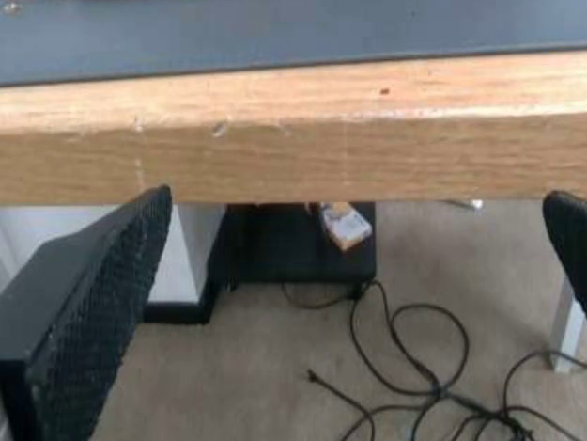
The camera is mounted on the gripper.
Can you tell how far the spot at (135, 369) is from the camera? 1.123 m.
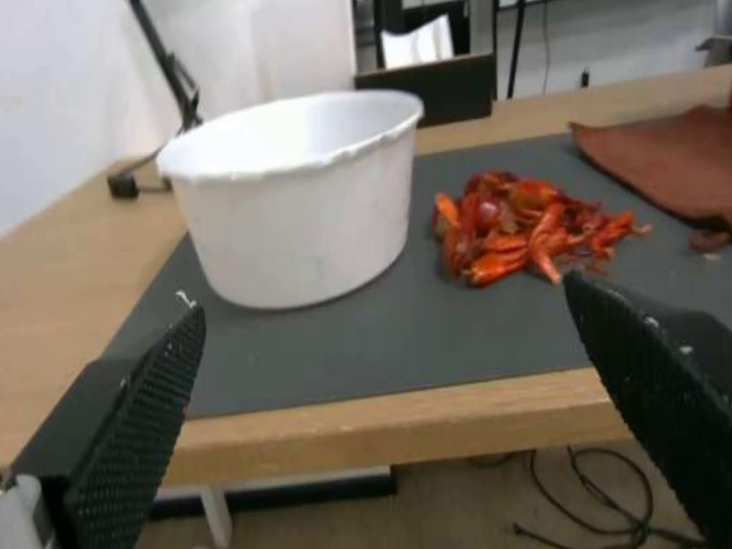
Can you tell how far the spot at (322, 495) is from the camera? 1.129 m.
